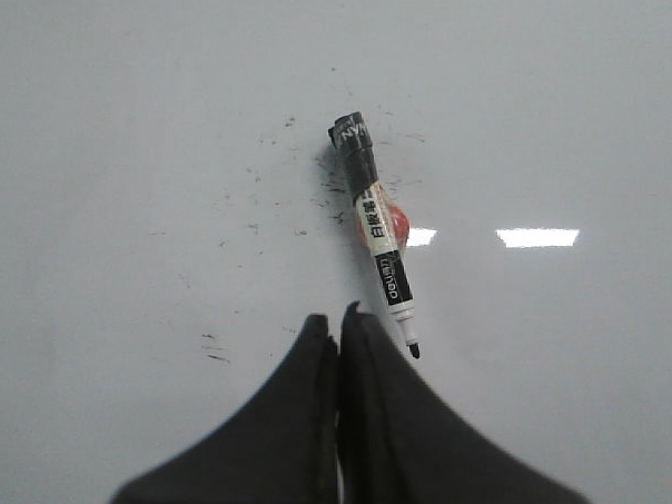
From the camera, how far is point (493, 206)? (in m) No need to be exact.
0.32m from the camera.
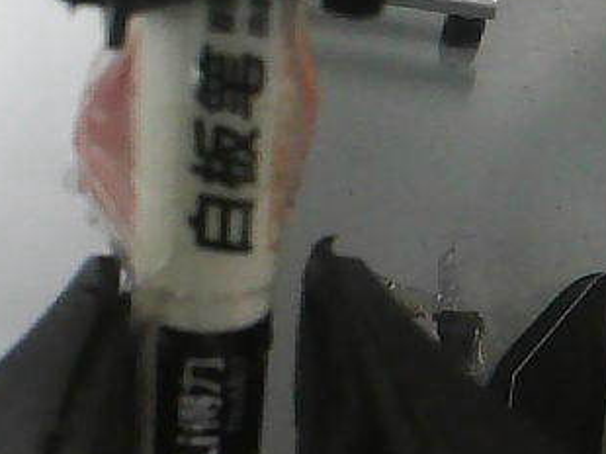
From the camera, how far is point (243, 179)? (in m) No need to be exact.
0.10m from the camera.
